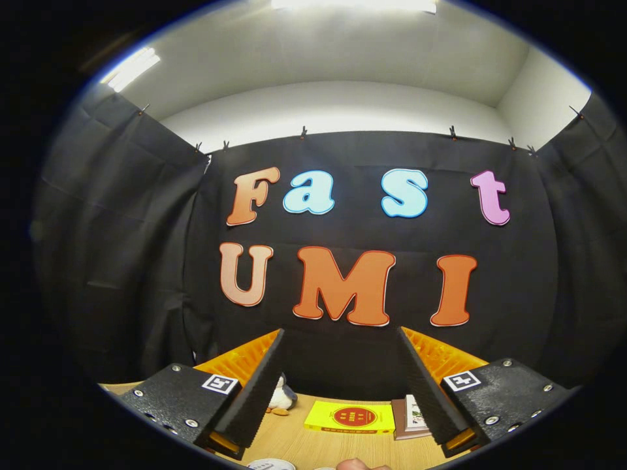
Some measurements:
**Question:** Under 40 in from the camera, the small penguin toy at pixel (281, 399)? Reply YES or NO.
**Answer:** YES.

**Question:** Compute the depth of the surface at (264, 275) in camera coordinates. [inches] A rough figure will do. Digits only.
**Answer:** 33

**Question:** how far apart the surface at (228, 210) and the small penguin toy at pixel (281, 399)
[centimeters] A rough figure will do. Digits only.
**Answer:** 96

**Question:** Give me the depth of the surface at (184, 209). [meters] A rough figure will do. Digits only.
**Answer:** 1.10

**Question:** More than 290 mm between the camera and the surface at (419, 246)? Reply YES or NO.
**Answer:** YES.

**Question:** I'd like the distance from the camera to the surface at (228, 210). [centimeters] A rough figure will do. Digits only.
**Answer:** 103

